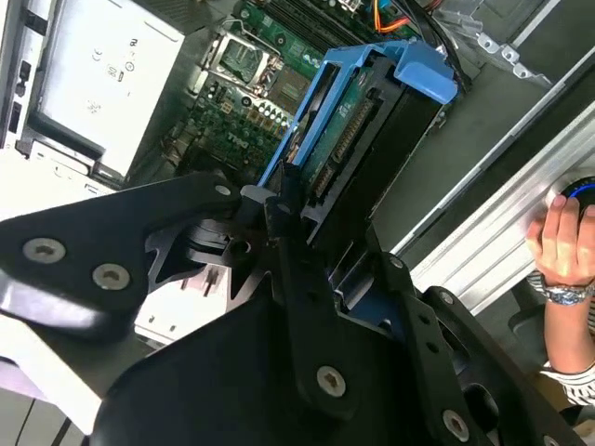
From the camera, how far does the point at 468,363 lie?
100mm

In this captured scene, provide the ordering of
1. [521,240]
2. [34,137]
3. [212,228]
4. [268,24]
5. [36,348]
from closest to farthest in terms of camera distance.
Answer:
[36,348], [212,228], [34,137], [268,24], [521,240]

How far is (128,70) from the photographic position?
26.5cm

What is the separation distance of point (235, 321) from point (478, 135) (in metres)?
0.312

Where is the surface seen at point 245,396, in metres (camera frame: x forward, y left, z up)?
(0.062, 0.008, -0.030)

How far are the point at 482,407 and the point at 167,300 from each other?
0.599 metres

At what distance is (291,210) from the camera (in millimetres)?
122

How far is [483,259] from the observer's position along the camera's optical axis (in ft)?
1.802

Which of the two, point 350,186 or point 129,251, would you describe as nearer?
point 129,251

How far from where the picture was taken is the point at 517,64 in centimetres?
25.4

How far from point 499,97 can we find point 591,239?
0.235 meters

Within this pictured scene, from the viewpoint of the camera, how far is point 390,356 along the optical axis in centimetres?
8.5

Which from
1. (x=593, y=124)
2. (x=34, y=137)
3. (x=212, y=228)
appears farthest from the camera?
(x=593, y=124)

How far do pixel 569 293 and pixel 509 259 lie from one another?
0.090 meters

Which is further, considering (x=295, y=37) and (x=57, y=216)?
(x=295, y=37)

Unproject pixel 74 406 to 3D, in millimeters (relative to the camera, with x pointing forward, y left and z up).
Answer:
(61, 37, -31)

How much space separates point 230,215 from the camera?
0.114 m

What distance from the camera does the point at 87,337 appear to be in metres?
0.064

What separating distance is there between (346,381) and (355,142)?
7.6 cm

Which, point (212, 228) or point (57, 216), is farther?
point (212, 228)

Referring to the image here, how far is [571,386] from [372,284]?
2.555 ft

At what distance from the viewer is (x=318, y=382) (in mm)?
63

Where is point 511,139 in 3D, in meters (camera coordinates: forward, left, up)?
(0.272, -0.161, 0.061)
